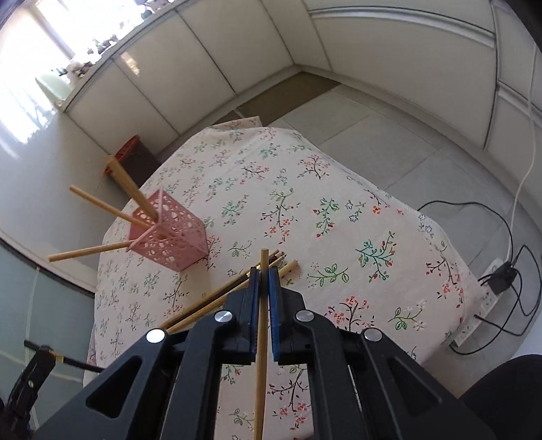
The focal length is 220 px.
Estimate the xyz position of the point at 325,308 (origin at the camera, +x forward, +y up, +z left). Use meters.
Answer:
(0.205, -0.090, -0.057)

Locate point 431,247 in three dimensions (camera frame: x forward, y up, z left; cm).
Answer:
(18.4, -2.8, -17.2)

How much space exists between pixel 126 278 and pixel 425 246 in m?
0.517

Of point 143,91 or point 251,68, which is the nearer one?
point 143,91

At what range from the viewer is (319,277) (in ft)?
0.742

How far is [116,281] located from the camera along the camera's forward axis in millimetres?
393

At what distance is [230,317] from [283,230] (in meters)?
0.207

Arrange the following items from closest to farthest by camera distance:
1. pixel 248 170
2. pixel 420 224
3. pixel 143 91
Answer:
pixel 420 224 < pixel 248 170 < pixel 143 91

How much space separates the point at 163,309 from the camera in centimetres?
29.4

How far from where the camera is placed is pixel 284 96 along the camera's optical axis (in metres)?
1.016

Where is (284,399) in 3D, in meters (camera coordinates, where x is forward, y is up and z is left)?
(0.166, -0.183, -0.016)

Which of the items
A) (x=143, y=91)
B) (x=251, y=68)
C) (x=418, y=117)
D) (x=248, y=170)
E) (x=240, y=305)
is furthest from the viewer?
(x=251, y=68)

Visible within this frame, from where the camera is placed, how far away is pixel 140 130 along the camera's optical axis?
0.993m

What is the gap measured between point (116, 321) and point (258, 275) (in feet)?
1.364

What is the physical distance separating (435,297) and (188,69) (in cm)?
126.7

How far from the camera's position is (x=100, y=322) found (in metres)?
0.349

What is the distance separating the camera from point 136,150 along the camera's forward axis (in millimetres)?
852

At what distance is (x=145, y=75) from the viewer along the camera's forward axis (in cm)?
79.6

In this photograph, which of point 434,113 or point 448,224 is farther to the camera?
point 434,113

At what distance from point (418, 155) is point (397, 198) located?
0.595 feet

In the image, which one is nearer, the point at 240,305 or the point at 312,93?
the point at 240,305

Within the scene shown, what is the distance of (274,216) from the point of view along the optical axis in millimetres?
296

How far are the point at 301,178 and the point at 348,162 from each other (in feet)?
1.278
